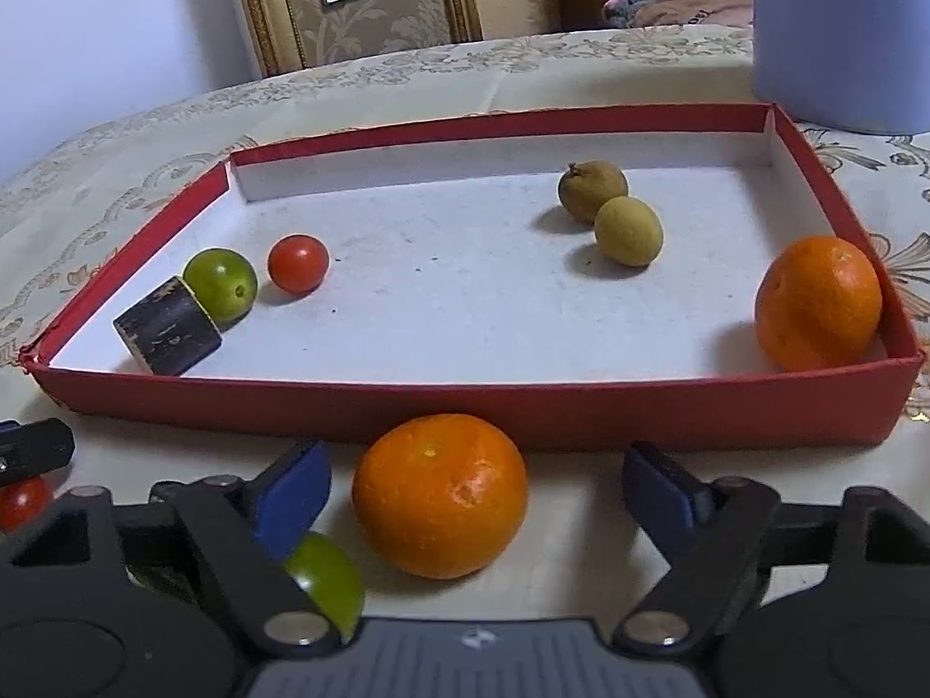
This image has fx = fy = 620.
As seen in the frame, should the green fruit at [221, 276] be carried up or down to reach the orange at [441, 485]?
Down.

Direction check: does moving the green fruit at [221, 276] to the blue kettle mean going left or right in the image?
Right.

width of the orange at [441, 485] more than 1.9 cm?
Yes.

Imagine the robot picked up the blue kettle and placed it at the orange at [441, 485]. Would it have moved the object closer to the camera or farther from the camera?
Closer.

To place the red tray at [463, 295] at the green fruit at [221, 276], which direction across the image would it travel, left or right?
Left.

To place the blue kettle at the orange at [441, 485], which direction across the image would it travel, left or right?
Left.

